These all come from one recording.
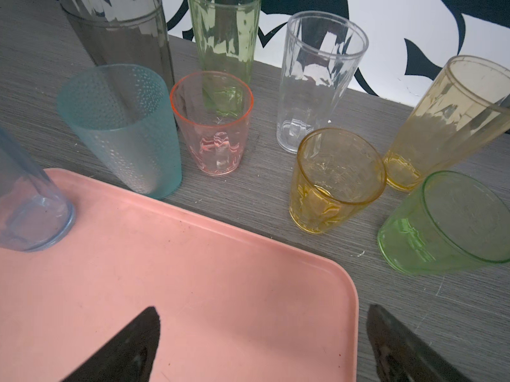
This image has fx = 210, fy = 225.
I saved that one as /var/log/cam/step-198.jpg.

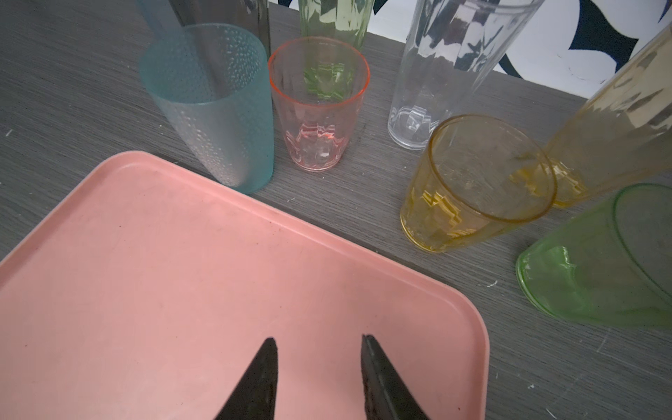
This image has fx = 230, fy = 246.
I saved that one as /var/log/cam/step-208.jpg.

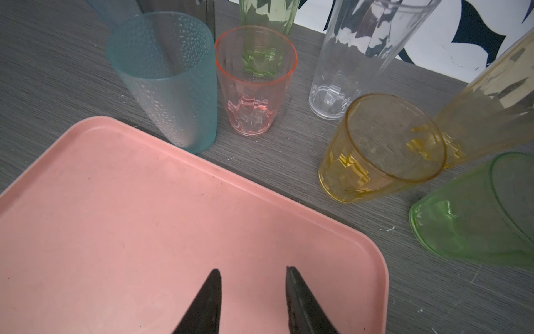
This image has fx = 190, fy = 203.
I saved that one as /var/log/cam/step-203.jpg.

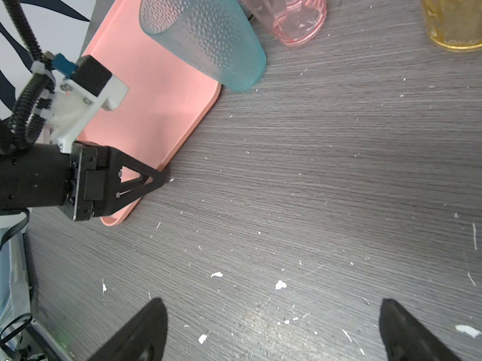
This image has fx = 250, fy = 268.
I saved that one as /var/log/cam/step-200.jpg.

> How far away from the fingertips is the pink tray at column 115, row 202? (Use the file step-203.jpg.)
0.185 m
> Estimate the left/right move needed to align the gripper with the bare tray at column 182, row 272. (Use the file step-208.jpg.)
0.118 m left
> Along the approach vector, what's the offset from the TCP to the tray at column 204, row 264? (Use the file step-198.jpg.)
0.107 m
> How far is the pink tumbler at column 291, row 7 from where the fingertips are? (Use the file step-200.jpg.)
0.230 m
